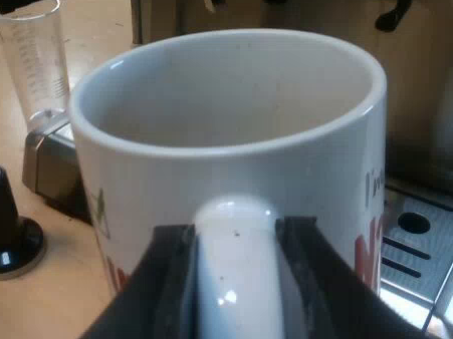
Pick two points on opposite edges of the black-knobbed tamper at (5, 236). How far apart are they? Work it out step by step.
Physical size ≈ 7.3 cm
Edges: (4, 168), (6, 277)
Size in pixels = √((6 − 4)² + (277 − 168)²) = 109 px
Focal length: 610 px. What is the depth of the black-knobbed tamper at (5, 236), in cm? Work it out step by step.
Depth = focal length × physical size / size in pixels = 610 × 7.3 / 109 = 40.9 cm
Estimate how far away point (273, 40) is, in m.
0.190
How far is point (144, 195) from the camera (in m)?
0.134
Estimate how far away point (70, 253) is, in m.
0.421
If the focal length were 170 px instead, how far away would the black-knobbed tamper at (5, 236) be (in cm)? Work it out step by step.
Depth = focal length × physical size / size in pixels = 170 × 7.3 / 109 = 11.4 cm
